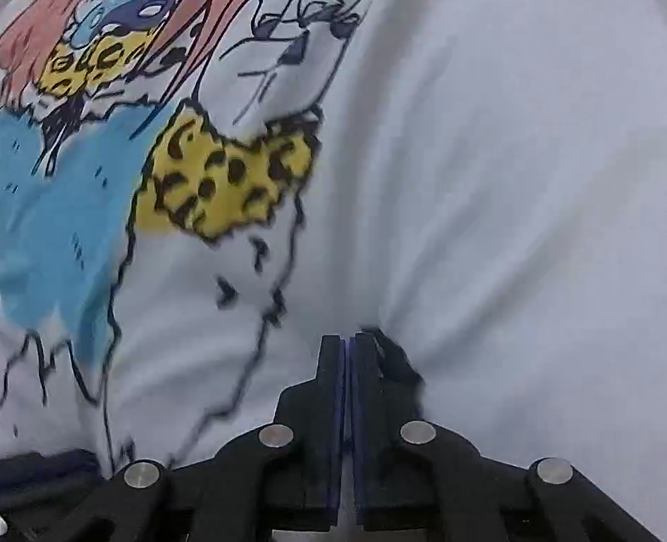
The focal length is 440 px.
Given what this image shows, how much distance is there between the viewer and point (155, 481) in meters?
0.070

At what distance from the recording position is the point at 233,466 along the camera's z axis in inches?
2.98

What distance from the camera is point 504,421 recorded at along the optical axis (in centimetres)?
10.6

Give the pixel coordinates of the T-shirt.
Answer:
(555,187)

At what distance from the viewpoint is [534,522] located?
0.063m

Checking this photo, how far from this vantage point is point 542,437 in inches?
3.98

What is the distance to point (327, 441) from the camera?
0.282 feet

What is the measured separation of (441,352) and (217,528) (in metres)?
0.075

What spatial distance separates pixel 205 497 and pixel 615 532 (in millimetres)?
72

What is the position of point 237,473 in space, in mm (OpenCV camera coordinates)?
(-18, 38, 74)

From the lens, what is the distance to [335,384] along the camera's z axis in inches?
4.04

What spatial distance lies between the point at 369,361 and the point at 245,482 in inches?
1.85

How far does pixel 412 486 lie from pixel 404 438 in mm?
10

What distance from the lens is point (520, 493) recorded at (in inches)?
2.70

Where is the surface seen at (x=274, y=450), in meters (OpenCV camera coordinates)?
(-0.012, 0.035, 0.080)
